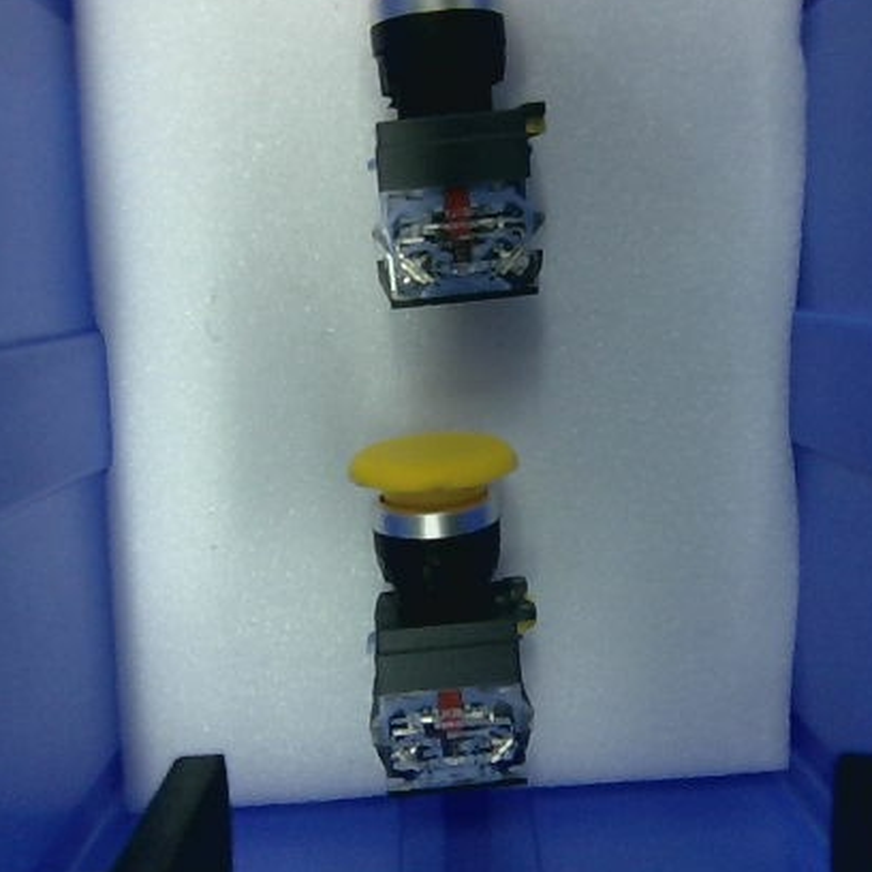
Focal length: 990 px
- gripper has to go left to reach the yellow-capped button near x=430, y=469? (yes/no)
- Yes
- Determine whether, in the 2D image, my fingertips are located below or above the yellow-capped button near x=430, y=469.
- Below
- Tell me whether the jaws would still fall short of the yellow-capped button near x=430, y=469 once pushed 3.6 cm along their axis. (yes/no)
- Yes
